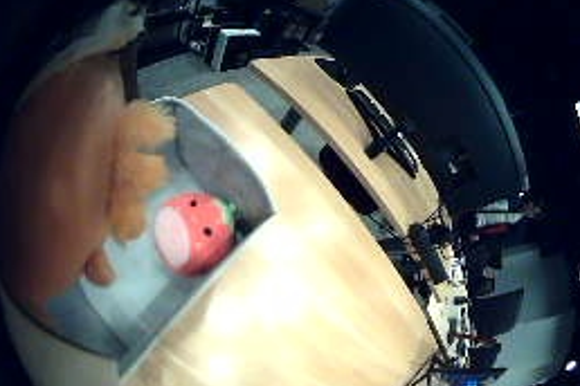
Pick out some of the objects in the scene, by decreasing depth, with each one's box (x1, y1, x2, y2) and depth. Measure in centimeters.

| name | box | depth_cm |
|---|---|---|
| wooden desk | [252, 56, 438, 233] | 46.7 |
| red strawberry plush toy | [155, 193, 234, 276] | 19.6 |

